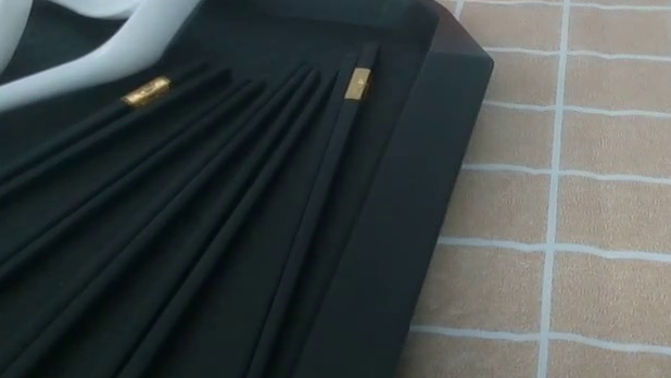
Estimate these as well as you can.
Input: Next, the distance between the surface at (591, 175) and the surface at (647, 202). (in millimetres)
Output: Close to 25 mm.
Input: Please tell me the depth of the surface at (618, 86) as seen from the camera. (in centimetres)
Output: That's 41.1 cm.
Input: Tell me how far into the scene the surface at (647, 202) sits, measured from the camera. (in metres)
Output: The camera is 0.354 m from the surface at (647, 202).
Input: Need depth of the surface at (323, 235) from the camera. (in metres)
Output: 0.347 m or so.
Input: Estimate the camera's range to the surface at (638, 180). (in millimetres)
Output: I'd say 364 mm.
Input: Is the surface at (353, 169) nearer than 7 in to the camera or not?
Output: no
